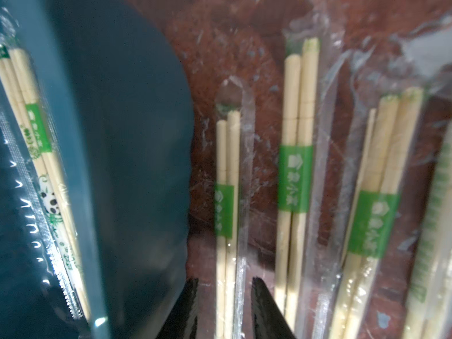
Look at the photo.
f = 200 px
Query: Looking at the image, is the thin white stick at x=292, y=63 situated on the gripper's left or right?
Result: right
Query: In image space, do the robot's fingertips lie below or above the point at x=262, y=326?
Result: above
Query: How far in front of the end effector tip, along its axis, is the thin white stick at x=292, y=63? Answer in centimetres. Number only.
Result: 1.7
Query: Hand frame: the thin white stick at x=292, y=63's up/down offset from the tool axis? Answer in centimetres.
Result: up by 9.0
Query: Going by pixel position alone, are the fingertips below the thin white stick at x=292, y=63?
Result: yes
